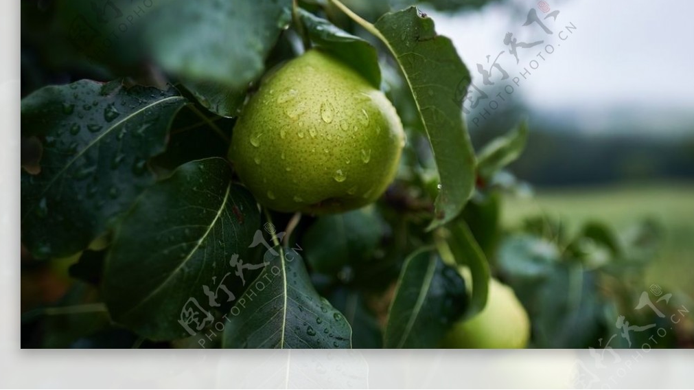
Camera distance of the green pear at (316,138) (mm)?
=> 398 mm
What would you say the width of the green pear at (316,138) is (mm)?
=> 68 mm
